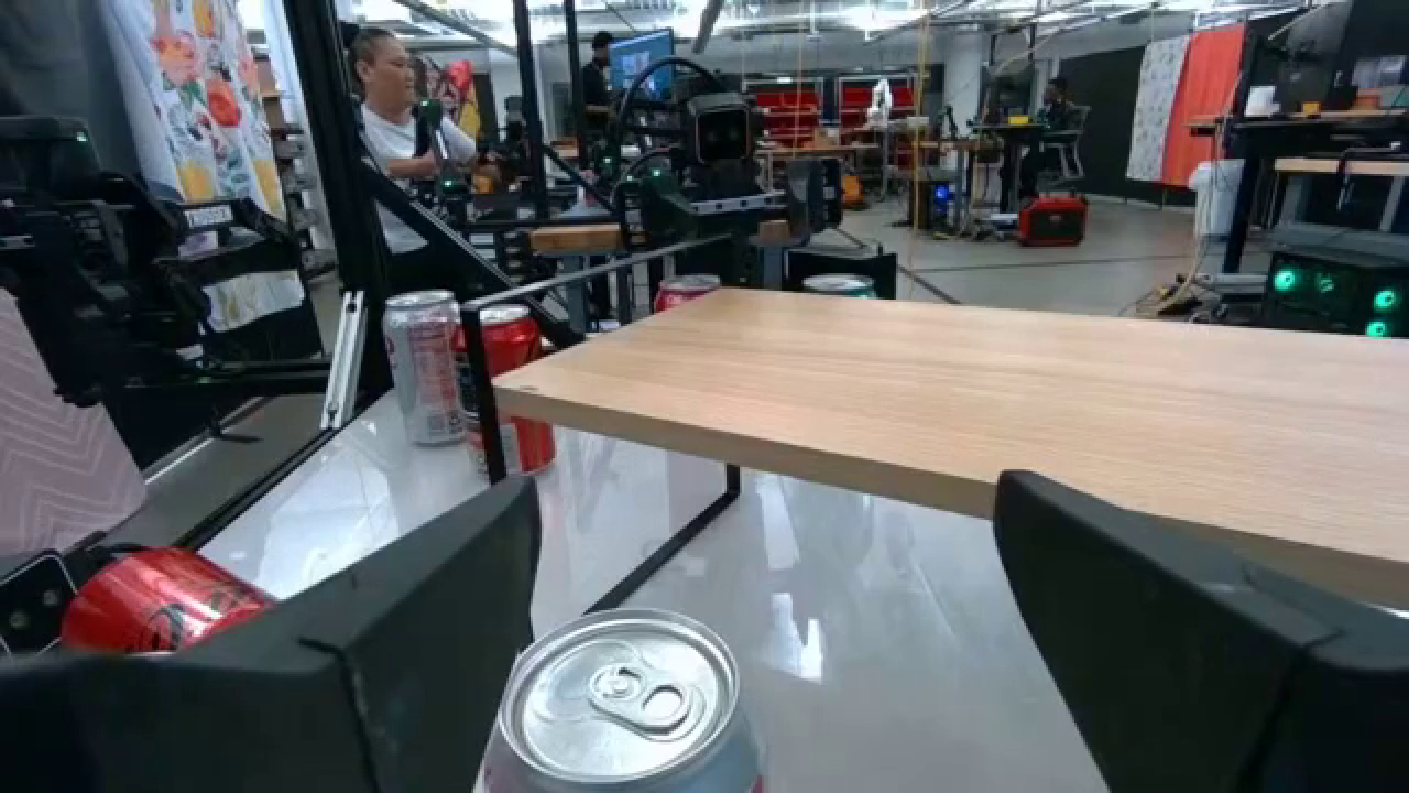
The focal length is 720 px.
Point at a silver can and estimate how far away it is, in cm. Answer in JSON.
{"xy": [419, 322], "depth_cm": 56.5}
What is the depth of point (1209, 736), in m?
0.071
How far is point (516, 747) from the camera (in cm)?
14.8
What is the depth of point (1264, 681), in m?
0.065
